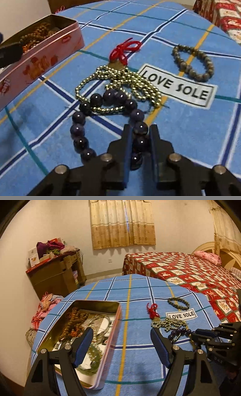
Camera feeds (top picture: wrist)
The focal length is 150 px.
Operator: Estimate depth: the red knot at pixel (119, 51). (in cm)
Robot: 20.2 cm from the camera.
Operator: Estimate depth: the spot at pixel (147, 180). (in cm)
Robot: 10.0 cm from the camera.
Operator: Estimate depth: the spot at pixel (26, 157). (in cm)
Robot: 12.4 cm from the camera.
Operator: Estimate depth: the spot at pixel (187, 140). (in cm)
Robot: 11.4 cm from the camera.
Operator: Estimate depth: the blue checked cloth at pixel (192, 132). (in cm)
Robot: 11.8 cm from the camera.
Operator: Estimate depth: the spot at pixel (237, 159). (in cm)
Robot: 8.5 cm from the camera.
